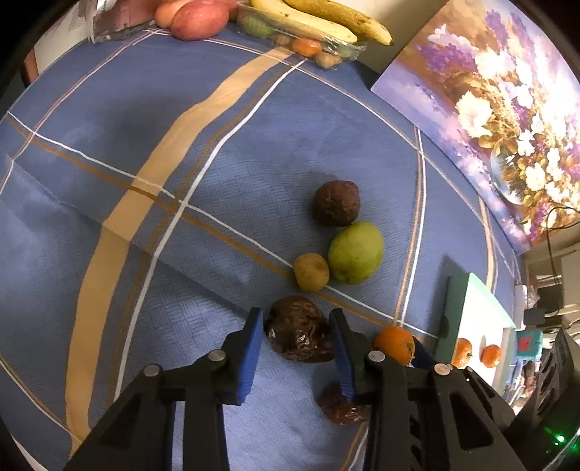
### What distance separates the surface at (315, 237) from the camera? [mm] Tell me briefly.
In camera coordinates, the surface at (315, 237) has a depth of 158 mm.

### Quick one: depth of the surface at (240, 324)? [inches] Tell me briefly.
Along the camera's viewing axis, the surface at (240, 324) is 5.0 in out.

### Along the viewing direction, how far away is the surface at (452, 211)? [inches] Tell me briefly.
From the viewpoint of this photo, the surface at (452, 211) is 9.4 in away.

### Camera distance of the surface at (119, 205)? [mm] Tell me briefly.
The distance between the lens and the surface at (119, 205) is 111 mm.

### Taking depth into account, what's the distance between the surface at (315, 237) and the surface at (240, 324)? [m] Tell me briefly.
Between the surface at (315, 237) and the surface at (240, 324), the distance is 0.078 m.

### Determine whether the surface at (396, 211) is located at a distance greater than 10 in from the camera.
No.

